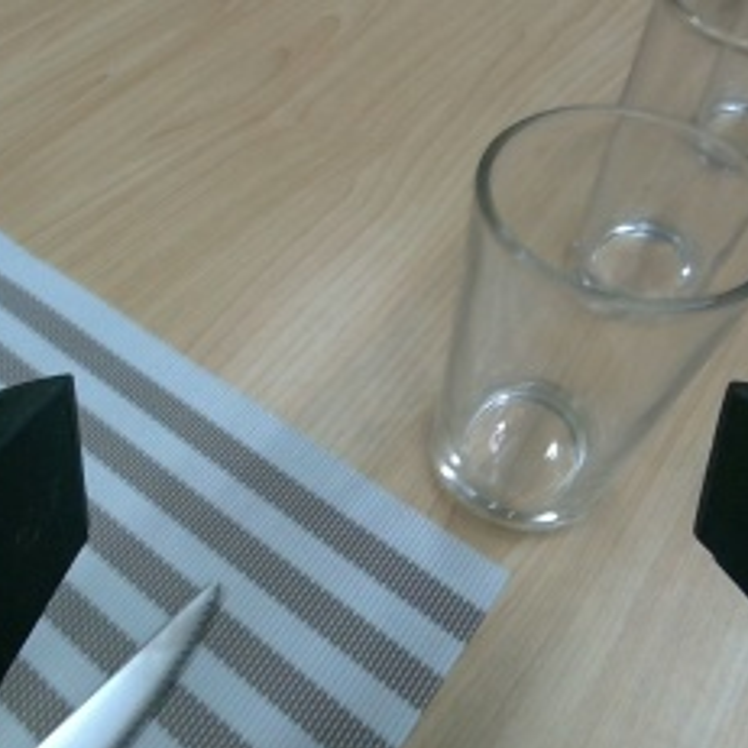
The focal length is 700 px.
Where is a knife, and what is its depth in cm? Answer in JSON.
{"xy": [153, 675], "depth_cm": 19.3}
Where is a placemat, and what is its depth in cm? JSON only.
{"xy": [228, 506], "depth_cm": 22.4}
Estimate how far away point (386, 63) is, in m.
0.366
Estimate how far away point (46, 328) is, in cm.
26.5
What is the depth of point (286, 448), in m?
0.236
